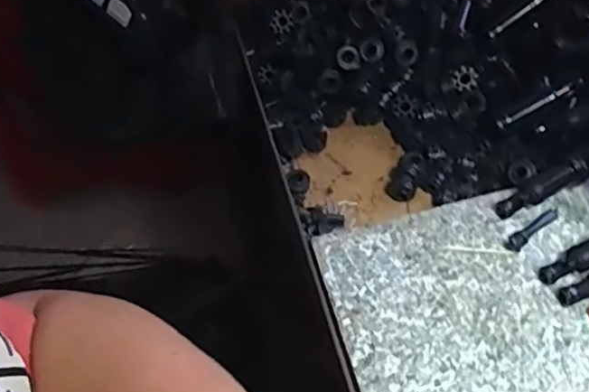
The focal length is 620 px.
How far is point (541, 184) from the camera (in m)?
0.416
